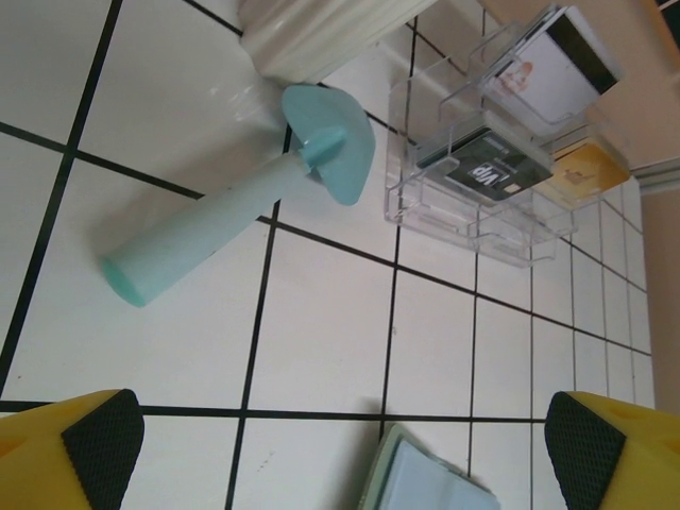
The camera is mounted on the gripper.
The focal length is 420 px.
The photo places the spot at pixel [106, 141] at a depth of 7.2 inches.
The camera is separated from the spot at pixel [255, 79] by 9.3 inches.
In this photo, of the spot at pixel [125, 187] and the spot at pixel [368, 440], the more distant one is the spot at pixel [368, 440].
